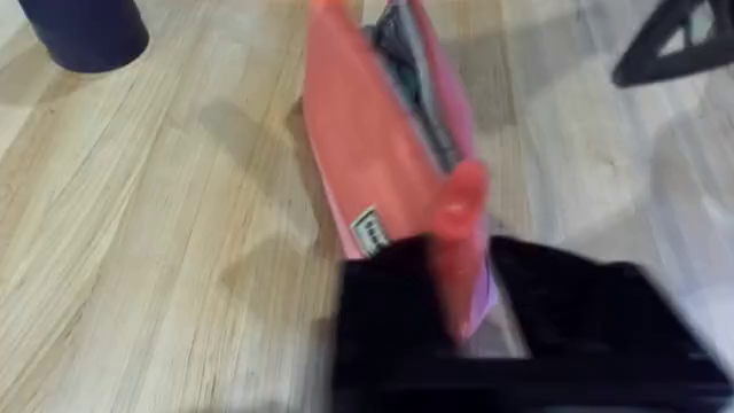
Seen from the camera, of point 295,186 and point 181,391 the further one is point 295,186.
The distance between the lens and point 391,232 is 20.7 centimetres.
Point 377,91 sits 21.3 centimetres from the camera.
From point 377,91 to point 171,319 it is 17.2 centimetres.
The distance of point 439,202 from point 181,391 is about 16.8 centimetres.
